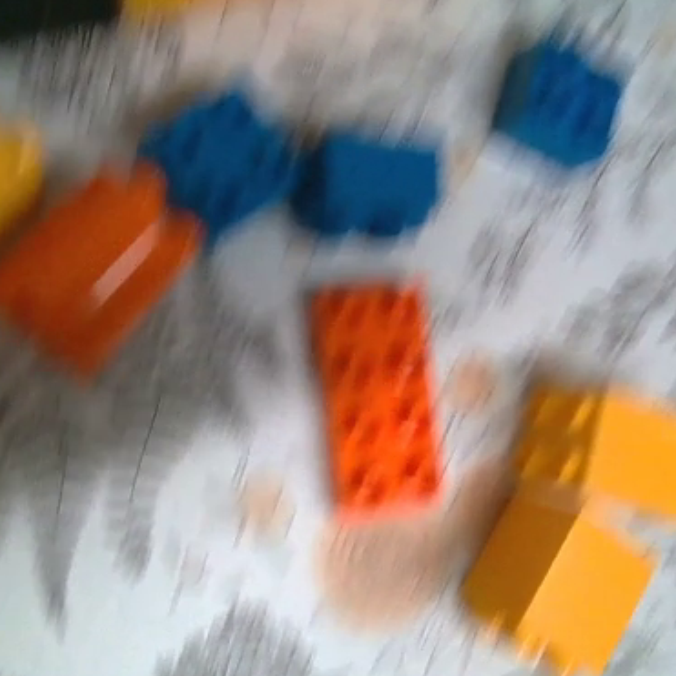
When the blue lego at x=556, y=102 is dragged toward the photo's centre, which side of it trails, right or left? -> right
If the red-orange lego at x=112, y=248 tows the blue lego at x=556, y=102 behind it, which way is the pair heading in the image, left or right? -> left
